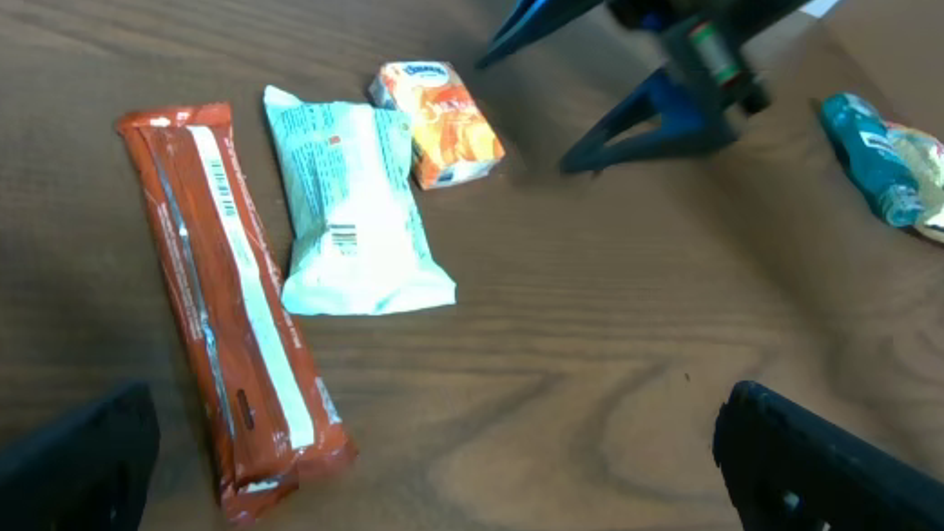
Lining up the fingers on the packet at pixel 281,443 means moving them 2.1 in left and 3.7 in down.
Along the tool axis, the packet at pixel 281,443 sits beyond the tool tip by 3.1 in.
